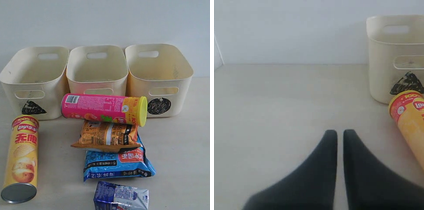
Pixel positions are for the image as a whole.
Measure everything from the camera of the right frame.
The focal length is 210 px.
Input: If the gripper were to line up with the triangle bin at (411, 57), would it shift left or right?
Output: Right
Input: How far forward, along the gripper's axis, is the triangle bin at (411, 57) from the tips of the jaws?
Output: 12.6 inches
